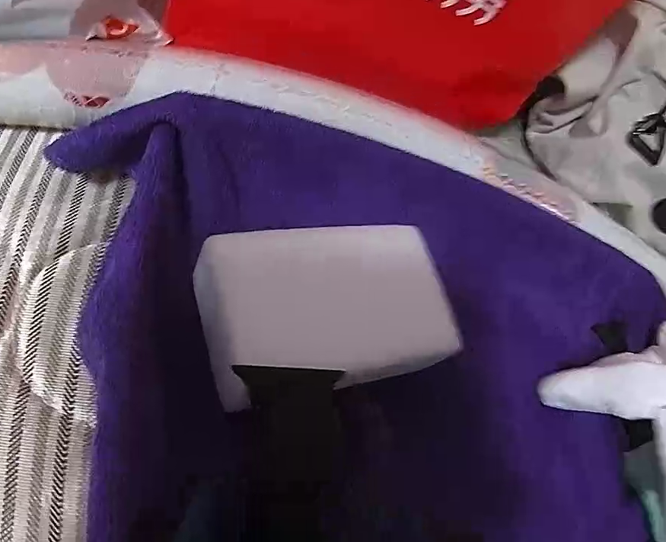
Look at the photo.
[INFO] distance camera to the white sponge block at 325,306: 14 centimetres
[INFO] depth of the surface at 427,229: 21 centimetres
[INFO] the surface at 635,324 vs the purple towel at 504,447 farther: the surface at 635,324
